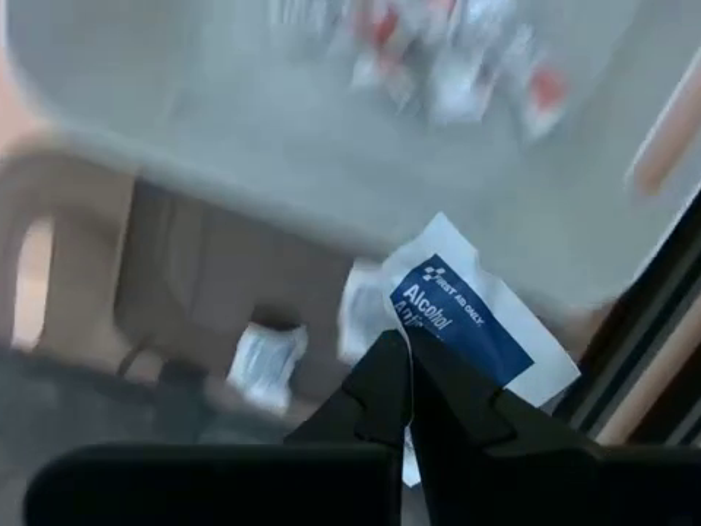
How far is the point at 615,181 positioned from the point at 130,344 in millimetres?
246

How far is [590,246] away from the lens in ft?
0.55

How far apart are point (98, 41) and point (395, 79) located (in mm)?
110

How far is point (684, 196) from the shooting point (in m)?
0.14

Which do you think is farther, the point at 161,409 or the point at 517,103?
the point at 161,409

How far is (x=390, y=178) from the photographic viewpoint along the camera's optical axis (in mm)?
215

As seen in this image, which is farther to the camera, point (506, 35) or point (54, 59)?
point (506, 35)

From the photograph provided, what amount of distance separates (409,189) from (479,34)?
0.226ft

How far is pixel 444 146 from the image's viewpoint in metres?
0.21

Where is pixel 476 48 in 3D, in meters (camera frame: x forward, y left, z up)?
(0.180, -0.048, 0.082)

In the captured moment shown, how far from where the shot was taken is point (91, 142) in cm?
13.6

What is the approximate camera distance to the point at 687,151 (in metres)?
0.14

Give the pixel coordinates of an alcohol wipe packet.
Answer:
(463, 314)

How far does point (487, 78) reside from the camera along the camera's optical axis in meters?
0.19

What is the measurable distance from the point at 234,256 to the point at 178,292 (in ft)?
0.12

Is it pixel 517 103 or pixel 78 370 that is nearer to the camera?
pixel 517 103

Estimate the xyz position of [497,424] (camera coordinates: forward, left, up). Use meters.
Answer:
(0.062, -0.019, -0.021)

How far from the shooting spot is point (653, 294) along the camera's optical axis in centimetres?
22.9
